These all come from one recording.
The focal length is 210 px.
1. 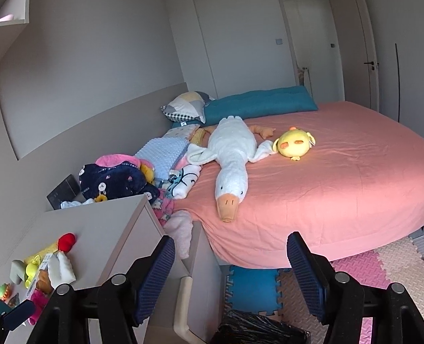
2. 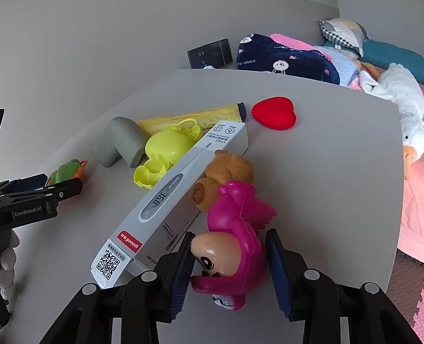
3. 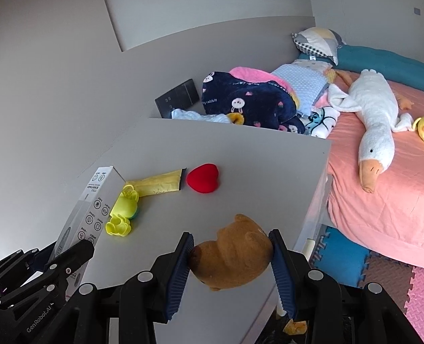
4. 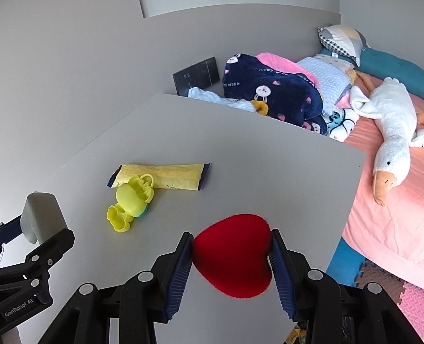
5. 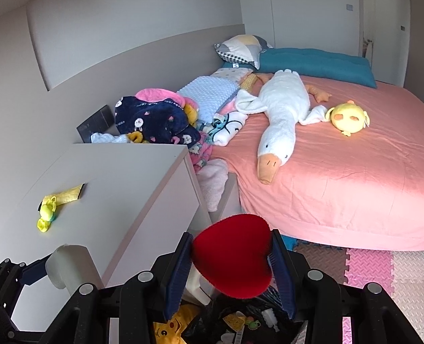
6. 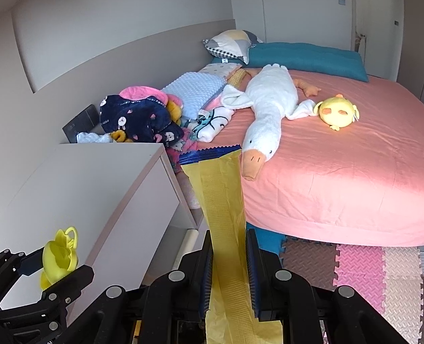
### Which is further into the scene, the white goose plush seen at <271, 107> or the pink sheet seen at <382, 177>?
The white goose plush.

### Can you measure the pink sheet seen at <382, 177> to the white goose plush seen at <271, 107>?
Approx. 22.0 inches.

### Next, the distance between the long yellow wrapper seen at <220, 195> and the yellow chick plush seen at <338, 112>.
Approx. 37.0 inches.

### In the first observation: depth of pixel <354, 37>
Approx. 74.0 inches.

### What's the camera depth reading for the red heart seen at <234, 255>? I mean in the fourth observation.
Approx. 3.9 inches.

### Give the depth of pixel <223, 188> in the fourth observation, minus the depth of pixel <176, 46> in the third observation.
-13.0 inches.

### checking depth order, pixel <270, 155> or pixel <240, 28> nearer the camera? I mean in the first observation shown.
Pixel <270, 155>.

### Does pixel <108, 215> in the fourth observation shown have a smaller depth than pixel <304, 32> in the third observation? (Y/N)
Y.

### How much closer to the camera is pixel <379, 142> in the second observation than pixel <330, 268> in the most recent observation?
24.8 inches.

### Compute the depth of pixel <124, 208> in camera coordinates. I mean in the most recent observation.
Approx. 13.1 inches.

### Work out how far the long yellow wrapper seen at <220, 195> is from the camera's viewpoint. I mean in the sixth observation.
Approx. 4.7 inches.

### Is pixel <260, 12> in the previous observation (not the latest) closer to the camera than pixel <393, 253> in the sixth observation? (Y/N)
N.

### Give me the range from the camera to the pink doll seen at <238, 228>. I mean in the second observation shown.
Approx. 3.7 inches.

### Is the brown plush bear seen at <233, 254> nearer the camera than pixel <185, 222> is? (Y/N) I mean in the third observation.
Y.

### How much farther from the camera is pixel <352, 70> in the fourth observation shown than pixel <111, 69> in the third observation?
24.9 inches.

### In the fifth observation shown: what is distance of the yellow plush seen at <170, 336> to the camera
Approx. 25.2 inches.

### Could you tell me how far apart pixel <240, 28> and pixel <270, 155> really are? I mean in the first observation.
Approx. 91.0 inches.

